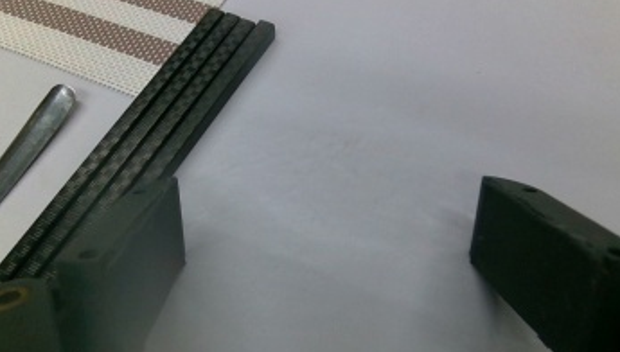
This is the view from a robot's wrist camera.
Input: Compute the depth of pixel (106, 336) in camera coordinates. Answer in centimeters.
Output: ~6 cm
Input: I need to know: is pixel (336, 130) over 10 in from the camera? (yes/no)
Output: No
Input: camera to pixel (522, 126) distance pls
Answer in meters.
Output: ~0.13 m
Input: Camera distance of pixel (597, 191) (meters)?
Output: ~0.12 m
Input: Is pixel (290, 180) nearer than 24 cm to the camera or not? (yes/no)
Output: Yes
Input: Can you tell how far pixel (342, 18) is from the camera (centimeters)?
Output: ~15 cm
